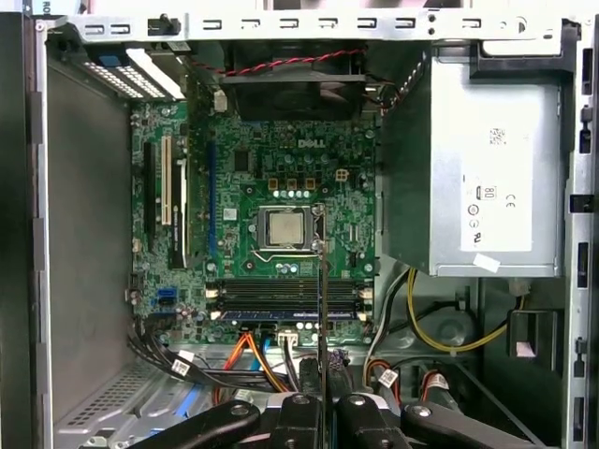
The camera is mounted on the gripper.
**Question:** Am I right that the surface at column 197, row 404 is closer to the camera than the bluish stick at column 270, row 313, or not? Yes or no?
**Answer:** Yes.

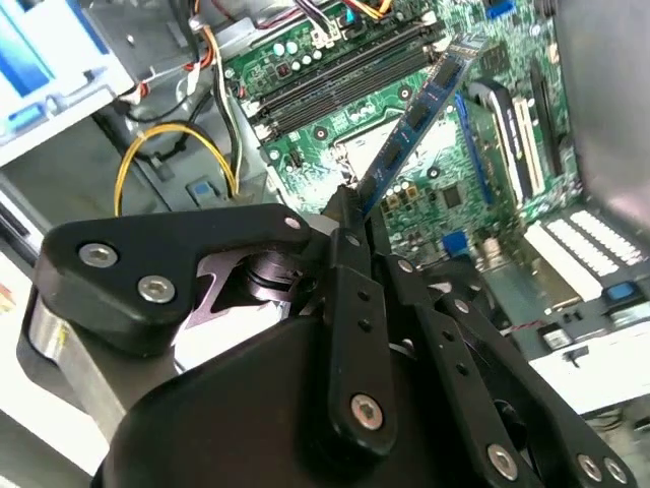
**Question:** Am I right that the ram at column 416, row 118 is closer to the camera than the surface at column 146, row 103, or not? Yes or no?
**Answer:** Yes.

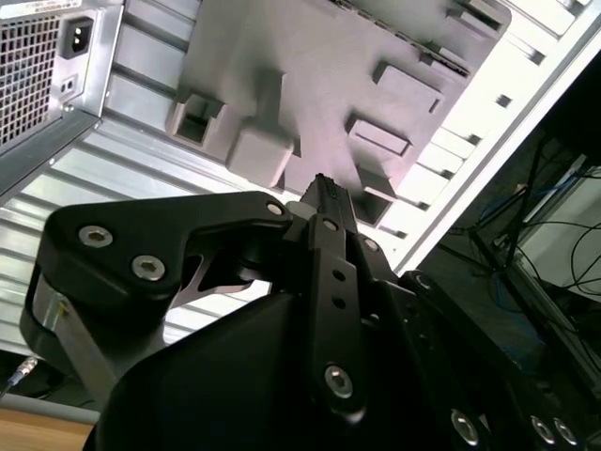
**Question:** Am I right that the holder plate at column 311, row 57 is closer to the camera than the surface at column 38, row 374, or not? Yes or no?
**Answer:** Yes.

